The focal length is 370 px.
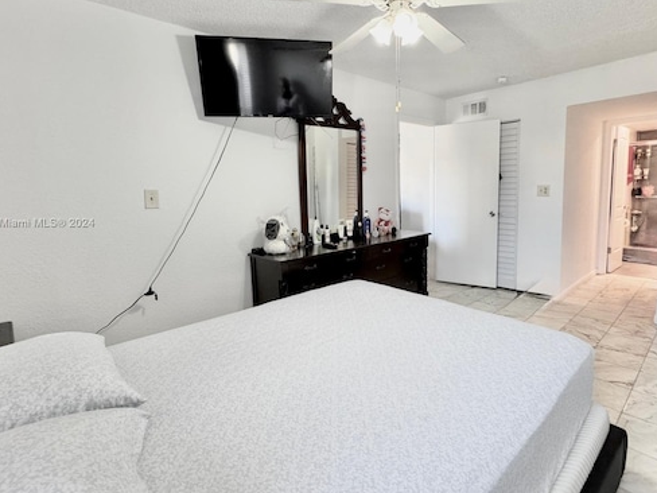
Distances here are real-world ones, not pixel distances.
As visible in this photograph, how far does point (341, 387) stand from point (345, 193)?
234cm

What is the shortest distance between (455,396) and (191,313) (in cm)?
199

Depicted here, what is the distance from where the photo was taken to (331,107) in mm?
2513

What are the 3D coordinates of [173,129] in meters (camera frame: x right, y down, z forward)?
(-0.97, -0.75, 2.35)

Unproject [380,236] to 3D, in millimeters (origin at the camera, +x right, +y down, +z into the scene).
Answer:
(485, -102, 3314)

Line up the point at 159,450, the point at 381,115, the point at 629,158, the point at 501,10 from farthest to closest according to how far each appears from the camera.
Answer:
the point at 629,158 → the point at 381,115 → the point at 501,10 → the point at 159,450

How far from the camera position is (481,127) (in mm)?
3833

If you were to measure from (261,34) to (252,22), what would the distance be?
19 centimetres

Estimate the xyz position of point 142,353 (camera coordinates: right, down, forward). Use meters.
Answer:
(-0.67, 0.38, 1.41)

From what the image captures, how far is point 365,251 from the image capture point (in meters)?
2.92

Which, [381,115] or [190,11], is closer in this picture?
[190,11]

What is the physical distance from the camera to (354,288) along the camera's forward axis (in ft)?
6.72

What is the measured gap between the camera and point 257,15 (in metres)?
2.14

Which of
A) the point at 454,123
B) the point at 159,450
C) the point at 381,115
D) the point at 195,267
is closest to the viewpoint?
the point at 159,450

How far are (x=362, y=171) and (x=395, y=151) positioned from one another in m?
0.54

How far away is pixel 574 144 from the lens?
11.4 feet

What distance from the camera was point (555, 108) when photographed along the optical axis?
11.0ft

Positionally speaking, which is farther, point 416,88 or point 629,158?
point 629,158

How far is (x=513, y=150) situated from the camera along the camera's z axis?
12.4ft

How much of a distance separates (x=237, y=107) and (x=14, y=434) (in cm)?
201

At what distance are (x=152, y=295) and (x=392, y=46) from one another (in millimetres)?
2403

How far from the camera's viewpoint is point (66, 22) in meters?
1.96

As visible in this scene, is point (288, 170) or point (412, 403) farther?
point (288, 170)
